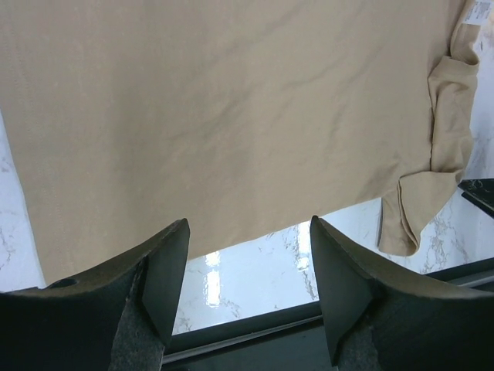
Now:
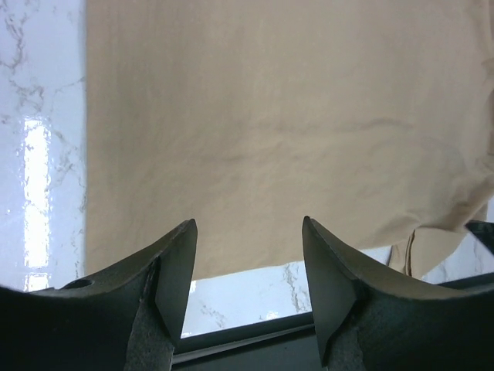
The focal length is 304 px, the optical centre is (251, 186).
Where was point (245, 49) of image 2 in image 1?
[234, 46]
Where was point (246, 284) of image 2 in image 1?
[258, 273]
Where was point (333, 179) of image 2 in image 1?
[335, 164]
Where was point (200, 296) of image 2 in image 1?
[213, 287]
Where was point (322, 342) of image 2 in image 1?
on the gripper
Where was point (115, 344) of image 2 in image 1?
on the gripper
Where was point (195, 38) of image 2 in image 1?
[185, 40]
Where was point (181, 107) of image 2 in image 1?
[178, 106]
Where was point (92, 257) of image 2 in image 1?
[107, 253]
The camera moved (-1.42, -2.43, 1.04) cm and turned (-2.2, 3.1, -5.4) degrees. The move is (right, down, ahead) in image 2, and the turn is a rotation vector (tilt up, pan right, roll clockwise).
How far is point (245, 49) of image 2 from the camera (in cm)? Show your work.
Match in image 1: (234, 46)
Lens distortion: small
Corrected for the turn = (234, 46) rotated by (2.2, -3.1, 5.4) degrees = (231, 29)
Disparity in y = 29 - 49 = -20 px
Pixels from centre = 29 - 186 = -157 px
Depth = (focal length × move down - pixels from centre × move ahead) / disparity = (304 × (-2.43) - (-157) × 1.04) / (-20) = (-738.72 - (-163.28)) / (-20) = -575.44 / (-20) = 28.8 cm
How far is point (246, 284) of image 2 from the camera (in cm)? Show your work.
Match in image 1: (258, 273)
Lens distortion: small
Corrected for the turn = (258, 273) rotated by (2.2, -3.1, 5.4) degrees = (234, 260)
Disparity in y = 260 - 284 = -24 px
Pixels from centre = 260 - 186 = 74 px
Depth = (focal length × move down - pixels from centre × move ahead) / disparity = (304 × (-2.43) - 74 × 1.04) / (-24) = (-738.72 - 76.96) / (-24) = -815.68 / (-24) = 34.0 cm
